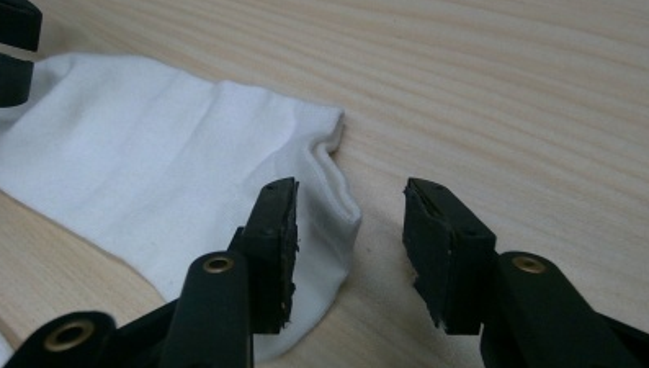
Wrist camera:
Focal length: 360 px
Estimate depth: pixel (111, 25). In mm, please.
188 millimeters.
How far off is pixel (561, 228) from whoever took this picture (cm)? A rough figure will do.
11 centimeters.
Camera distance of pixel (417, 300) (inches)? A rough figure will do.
4 inches.
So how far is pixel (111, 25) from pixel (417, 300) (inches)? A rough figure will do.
8 inches.
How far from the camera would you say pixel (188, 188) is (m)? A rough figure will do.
0.12 meters.
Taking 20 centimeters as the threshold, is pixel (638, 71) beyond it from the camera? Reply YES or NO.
NO.
